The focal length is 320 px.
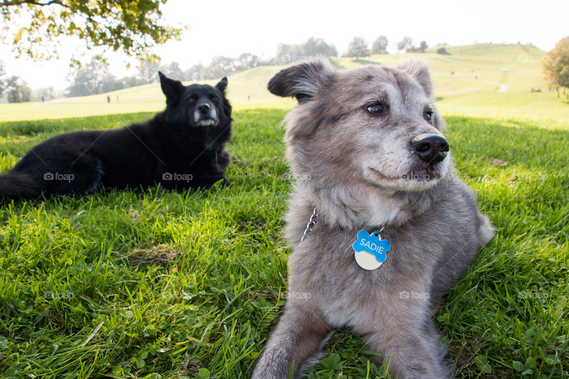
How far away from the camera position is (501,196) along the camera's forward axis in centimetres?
374

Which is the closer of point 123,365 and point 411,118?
point 123,365

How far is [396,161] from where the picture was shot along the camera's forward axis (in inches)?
79.0

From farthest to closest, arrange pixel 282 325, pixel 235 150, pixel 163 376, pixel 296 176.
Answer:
pixel 235 150 → pixel 296 176 → pixel 282 325 → pixel 163 376

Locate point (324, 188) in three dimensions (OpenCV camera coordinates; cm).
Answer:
(30, -1, 239)

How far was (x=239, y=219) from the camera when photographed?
3449 mm

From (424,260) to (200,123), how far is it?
4.19m

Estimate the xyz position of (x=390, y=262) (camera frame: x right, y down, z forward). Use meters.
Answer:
(0.68, 0.47, 2.08)

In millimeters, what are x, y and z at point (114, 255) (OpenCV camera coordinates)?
(-1478, 575, 2809)

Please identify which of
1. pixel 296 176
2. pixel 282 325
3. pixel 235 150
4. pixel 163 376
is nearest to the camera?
pixel 163 376

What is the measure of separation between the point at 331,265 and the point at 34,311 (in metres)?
1.93

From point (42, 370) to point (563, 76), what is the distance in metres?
65.0

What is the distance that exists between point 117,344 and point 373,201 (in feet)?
6.05

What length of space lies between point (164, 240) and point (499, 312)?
2760 millimetres

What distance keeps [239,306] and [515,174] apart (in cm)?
434

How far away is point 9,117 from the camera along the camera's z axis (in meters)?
17.1

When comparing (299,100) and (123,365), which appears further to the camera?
(299,100)

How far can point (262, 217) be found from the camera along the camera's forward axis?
11.4ft

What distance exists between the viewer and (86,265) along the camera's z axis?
2496 millimetres

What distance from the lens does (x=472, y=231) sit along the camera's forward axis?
2727 millimetres

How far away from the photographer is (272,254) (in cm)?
272

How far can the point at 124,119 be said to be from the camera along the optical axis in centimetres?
1170
